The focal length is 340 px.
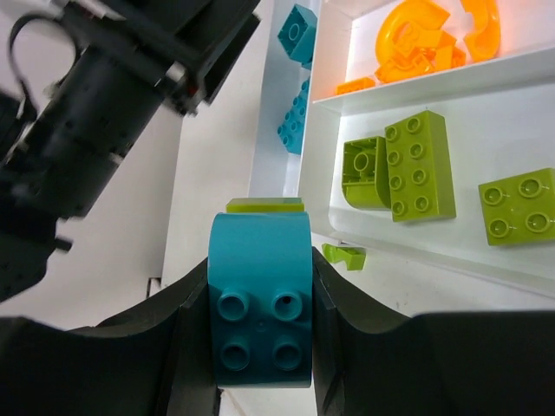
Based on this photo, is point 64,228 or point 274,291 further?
point 64,228

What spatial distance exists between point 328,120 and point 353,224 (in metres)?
0.087

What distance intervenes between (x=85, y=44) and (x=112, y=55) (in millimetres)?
25

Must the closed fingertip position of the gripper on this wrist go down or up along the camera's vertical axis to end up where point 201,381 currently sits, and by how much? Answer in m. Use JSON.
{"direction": "down", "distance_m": 0.027}

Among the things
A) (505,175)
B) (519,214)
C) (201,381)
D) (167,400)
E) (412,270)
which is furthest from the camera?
(412,270)

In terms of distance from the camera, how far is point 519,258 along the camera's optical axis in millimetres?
171

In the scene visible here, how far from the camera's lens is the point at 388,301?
0.787 feet

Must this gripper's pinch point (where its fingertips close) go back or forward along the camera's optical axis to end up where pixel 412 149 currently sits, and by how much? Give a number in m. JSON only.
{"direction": "forward", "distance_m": 0.054}

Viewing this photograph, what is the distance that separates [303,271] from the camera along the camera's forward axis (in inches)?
4.09

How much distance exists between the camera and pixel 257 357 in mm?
105

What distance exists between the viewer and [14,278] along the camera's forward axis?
232 mm

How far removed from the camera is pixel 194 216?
573 millimetres

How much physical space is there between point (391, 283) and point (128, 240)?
25.15 inches

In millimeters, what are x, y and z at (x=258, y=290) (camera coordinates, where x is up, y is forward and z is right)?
(-24, 103, -6)

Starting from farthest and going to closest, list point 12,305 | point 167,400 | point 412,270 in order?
point 12,305 → point 412,270 → point 167,400

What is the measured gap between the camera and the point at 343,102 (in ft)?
0.836

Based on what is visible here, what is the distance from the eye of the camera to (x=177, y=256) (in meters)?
0.636

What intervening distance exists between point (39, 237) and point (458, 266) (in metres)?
0.262

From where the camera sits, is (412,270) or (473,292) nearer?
(473,292)

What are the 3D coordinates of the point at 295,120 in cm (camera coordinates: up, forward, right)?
(8.2, 31.1, 1.5)

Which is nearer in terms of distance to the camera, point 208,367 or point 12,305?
point 208,367

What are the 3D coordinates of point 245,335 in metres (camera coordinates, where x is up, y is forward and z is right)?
(-0.038, 0.104, -0.010)

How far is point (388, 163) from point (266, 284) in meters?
0.149

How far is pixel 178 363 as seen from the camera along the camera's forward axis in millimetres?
71

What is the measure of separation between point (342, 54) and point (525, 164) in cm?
16.6

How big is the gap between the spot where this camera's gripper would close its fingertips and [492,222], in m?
0.108

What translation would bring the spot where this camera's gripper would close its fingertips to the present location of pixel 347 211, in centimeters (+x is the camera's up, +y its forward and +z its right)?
(1.8, 12.5, 6.0)
